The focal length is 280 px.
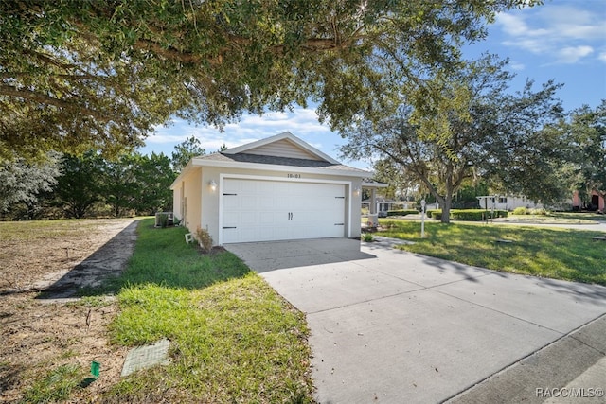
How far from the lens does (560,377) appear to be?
2.53m

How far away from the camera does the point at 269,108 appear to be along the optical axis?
6.39 meters

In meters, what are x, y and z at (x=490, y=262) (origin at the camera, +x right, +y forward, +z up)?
(4.57, 6.88, -1.47)

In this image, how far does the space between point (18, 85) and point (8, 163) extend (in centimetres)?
1050

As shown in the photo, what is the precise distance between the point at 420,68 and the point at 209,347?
211 inches

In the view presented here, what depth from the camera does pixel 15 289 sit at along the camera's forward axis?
15.7 ft

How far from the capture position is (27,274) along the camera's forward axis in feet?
18.6

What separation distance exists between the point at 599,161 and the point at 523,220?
1089 centimetres

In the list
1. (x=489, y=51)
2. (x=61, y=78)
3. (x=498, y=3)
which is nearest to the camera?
(x=498, y=3)

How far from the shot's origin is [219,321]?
353 centimetres

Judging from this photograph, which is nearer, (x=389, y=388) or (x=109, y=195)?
(x=389, y=388)

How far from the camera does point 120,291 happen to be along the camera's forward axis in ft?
15.0

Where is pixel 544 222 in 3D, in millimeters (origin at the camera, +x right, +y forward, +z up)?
(16905, 19766, -1456)

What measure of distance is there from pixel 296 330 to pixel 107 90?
24.1 feet

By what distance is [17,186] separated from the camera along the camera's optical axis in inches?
647

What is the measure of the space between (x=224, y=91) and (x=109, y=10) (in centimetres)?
348

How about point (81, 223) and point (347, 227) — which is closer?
point (347, 227)

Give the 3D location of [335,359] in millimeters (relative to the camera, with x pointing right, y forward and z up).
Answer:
(322, 2785, -1548)

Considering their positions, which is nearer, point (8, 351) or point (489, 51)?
point (8, 351)

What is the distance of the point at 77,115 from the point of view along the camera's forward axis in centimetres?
683

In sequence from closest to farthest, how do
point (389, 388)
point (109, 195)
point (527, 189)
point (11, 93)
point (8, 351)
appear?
point (389, 388)
point (8, 351)
point (11, 93)
point (527, 189)
point (109, 195)

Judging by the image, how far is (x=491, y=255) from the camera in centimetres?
766

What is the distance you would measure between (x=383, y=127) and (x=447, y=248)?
10151 millimetres
